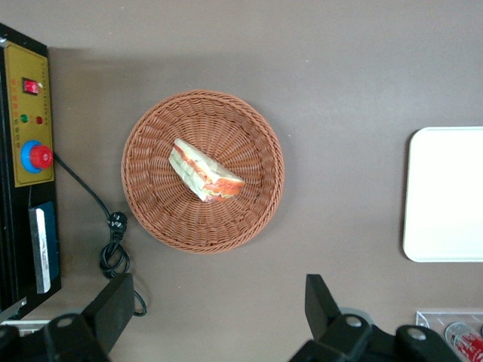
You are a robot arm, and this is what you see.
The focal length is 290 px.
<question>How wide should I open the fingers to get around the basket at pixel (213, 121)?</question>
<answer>29.0 centimeters.</answer>
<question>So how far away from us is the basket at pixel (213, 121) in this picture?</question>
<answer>54.9 centimeters.</answer>
